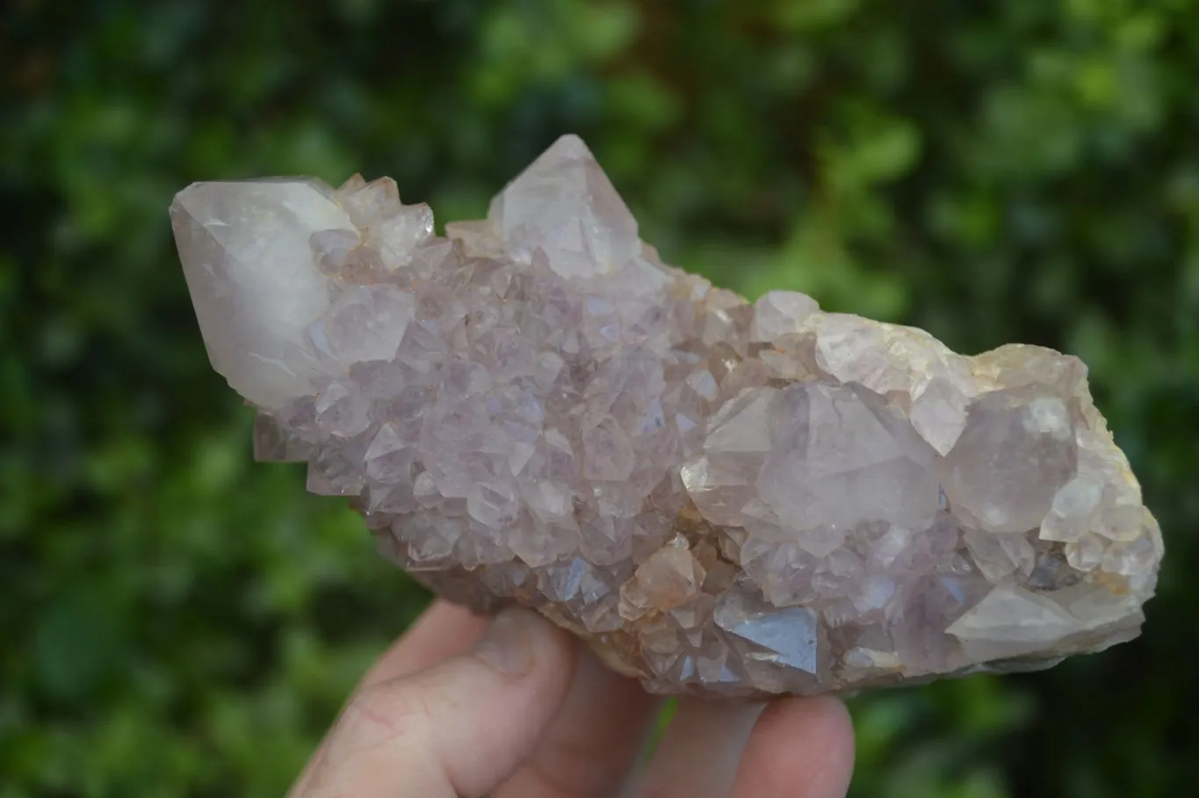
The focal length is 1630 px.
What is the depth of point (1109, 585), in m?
0.232
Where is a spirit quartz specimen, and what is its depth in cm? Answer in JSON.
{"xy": [667, 438], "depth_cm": 24.3}
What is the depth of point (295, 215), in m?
0.241
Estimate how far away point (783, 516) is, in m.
0.232
